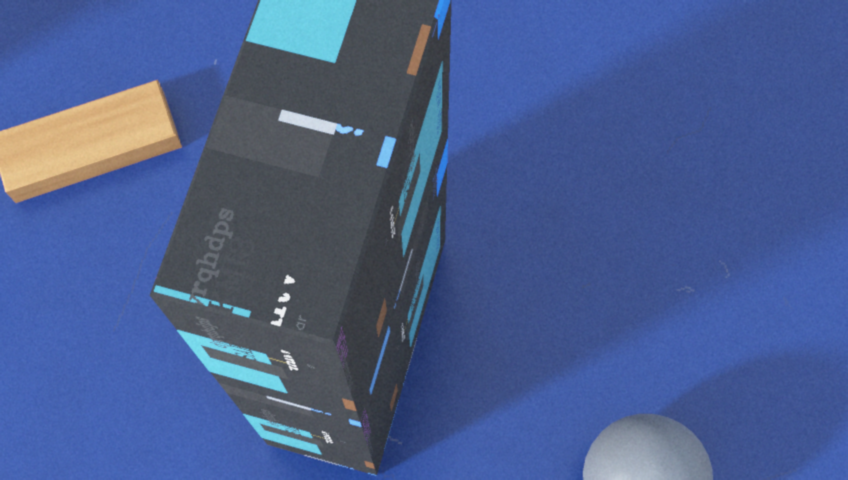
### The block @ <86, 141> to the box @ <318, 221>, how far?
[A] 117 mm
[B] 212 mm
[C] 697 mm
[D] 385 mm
B

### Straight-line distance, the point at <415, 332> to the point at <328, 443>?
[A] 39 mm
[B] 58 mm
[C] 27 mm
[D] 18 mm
B

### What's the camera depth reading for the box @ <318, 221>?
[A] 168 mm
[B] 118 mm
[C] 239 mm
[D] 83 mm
C

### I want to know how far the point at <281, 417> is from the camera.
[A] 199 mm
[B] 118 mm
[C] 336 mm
C

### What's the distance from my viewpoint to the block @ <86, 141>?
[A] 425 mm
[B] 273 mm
A

